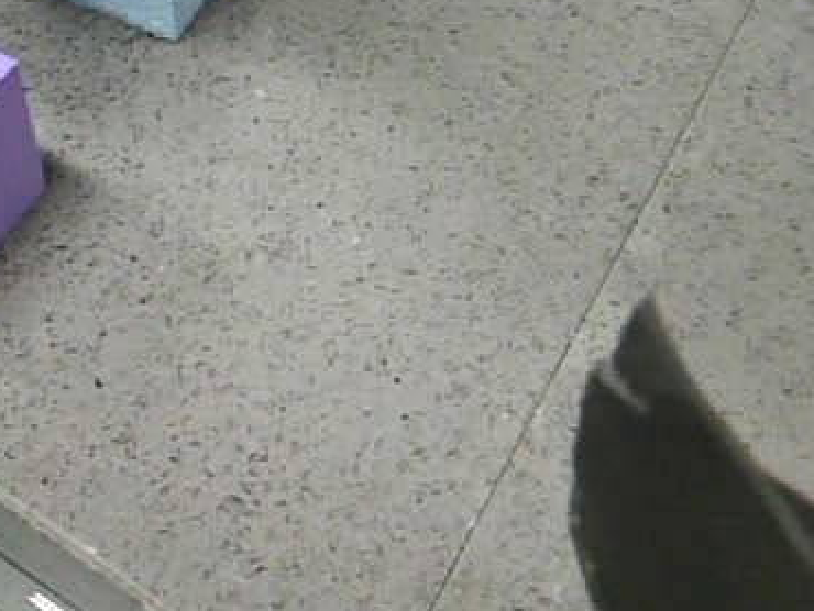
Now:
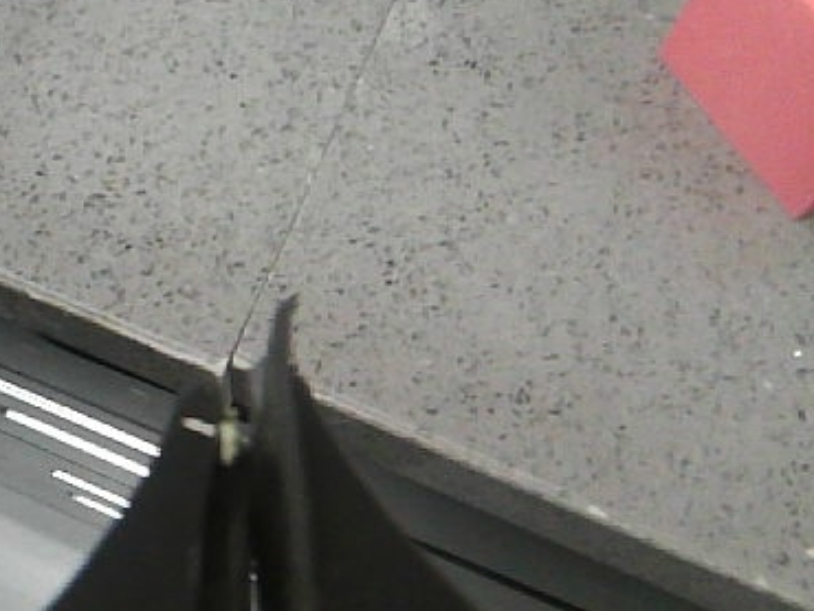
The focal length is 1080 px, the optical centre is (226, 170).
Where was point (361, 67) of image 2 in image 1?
[541, 394]
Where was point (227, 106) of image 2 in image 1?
[387, 415]
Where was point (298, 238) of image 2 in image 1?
[454, 594]
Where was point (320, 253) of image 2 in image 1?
out of view
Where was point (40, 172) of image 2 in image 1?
[175, 458]
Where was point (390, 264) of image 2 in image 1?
out of view
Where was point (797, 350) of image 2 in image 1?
out of view
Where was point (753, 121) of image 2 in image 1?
out of view
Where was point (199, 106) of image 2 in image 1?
[356, 410]
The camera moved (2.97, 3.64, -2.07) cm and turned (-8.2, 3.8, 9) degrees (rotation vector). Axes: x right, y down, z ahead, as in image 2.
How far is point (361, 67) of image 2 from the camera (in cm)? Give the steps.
Same point in image 1: (541, 394)
Lens distortion: small
Corrected for the turn = (541, 394) rotated by (8.2, -3.8, -9) degrees = (479, 190)
Parallax in y = 190 - 67 = 123 px
Pixels from centre = 190 - 170 = 20 px
Depth = (focal length * move down - pixels from centre * move ahead) / parallax = (1080 * 3.64 - 20 * (-2.07)) / 123 = (3931.2 - (-41.4)) / 123 = 3972.6 / 123 = 32.3 cm
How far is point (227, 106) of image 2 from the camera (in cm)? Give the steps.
Same point in image 1: (387, 415)
Lens distortion: small
Corrected for the turn = (387, 415) rotated by (8.2, -3.8, -9) degrees = (335, 234)
Parallax in y = 234 - 106 = 128 px
Pixels from centre = 234 - 170 = 64 px
Depth = (focal length * move down - pixels from centre * move ahead) / parallax = (1080 * 3.64 - 64 * (-2.07)) / 128 = (3931.2 - (-132.48)) / 128 = 4063.68 / 128 = 31.7 cm
